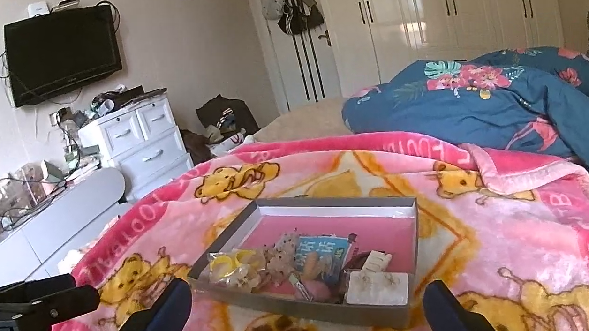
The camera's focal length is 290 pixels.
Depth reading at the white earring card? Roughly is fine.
approx. 11 in
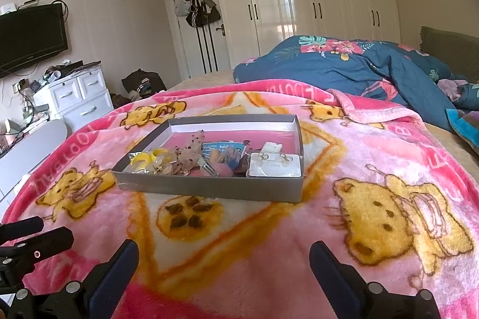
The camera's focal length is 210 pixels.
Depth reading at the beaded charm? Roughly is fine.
approx. 13 in
